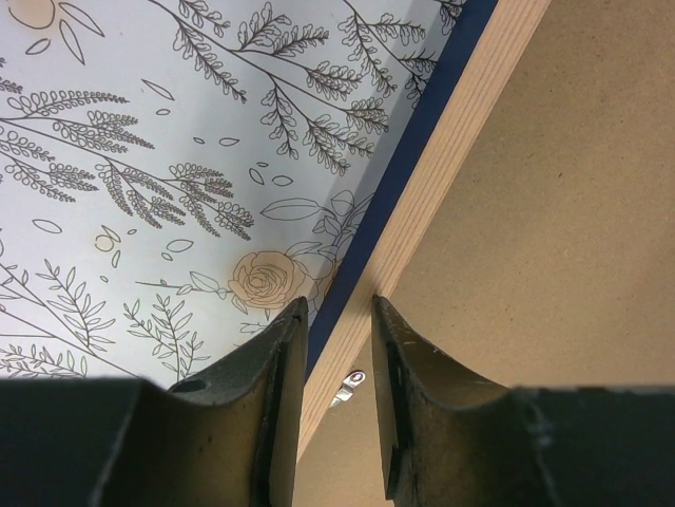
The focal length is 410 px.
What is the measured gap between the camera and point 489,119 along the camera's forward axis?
0.141 m

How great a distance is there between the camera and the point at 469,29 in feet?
0.404

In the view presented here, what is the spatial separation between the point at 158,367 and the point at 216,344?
25mm

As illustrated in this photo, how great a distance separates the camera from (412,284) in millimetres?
169

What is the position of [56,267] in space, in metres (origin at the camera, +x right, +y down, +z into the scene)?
(-0.096, 0.004, 0.136)

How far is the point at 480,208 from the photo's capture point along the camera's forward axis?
160 mm

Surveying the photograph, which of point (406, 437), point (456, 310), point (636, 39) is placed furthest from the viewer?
point (456, 310)

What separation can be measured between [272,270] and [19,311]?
0.087 m

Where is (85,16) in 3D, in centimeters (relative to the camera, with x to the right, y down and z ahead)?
(-6.7, -6.2, 10.6)

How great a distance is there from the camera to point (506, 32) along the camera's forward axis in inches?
4.74

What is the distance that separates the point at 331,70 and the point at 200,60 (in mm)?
38

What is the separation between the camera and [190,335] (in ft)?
0.531

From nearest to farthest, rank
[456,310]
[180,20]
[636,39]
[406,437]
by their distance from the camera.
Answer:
[406,437] → [180,20] → [636,39] → [456,310]

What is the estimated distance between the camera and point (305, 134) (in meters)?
0.135

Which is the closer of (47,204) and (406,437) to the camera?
(406,437)

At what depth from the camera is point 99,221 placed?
132 millimetres

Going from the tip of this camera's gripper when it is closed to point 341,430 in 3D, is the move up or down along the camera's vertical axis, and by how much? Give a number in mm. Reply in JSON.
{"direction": "down", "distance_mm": 67}

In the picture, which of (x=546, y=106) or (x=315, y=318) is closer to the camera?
(x=546, y=106)

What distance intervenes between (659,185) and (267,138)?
167mm

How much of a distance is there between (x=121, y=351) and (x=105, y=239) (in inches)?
1.89

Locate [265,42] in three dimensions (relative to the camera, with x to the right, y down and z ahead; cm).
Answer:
(-2.3, -6.1, 11.9)

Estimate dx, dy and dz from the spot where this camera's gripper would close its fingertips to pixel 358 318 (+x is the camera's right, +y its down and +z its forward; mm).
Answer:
(8, 5, 11)

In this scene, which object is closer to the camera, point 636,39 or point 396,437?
point 396,437

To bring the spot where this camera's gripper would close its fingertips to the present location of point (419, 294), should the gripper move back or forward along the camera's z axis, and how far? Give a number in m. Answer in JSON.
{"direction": "forward", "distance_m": 0.024}

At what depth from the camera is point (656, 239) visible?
196mm

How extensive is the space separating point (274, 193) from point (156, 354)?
0.081 m

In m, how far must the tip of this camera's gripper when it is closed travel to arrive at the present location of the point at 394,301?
0.032
